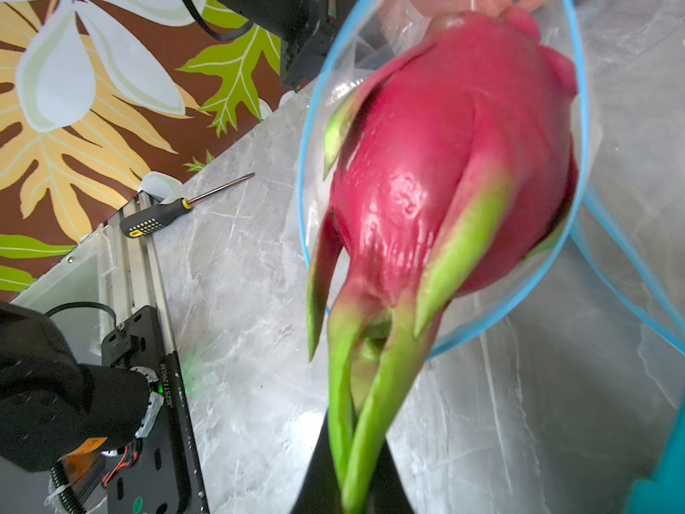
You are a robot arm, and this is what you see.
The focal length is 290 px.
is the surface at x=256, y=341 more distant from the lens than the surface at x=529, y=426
yes
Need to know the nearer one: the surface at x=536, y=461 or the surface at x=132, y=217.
the surface at x=536, y=461
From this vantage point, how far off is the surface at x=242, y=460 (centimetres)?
23.7 cm
